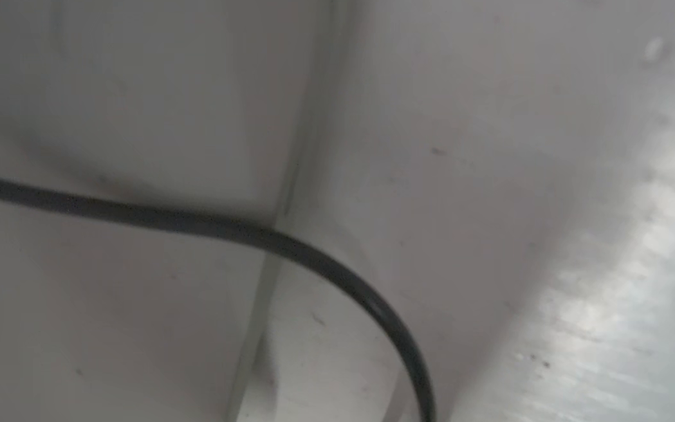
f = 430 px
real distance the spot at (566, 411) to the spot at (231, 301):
0.067m
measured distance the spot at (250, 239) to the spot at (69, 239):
0.039m
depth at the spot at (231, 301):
0.083m
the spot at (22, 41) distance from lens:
0.064m
